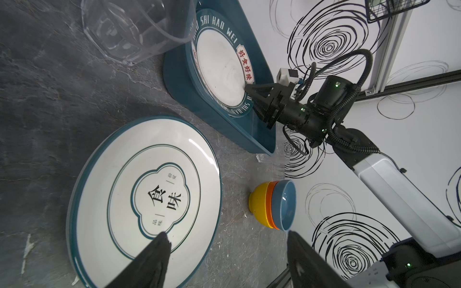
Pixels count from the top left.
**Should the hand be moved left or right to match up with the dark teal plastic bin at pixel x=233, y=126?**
right

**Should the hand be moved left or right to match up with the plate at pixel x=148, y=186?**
left

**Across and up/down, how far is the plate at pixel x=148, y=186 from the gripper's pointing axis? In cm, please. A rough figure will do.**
left by 10 and down by 4

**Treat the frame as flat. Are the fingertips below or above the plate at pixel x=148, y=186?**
below

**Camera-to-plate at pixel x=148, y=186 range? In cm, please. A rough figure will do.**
19

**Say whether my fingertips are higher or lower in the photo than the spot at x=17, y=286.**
higher

